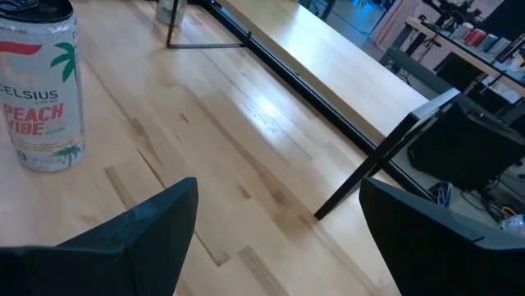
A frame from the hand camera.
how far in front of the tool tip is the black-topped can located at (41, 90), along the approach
102 mm
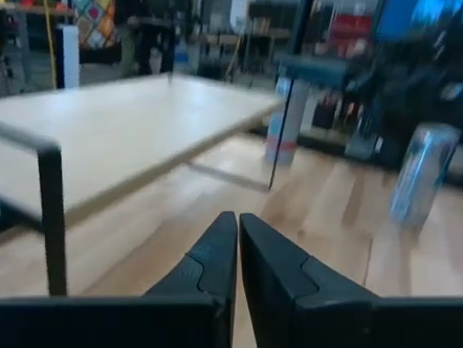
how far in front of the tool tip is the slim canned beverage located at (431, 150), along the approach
325 mm
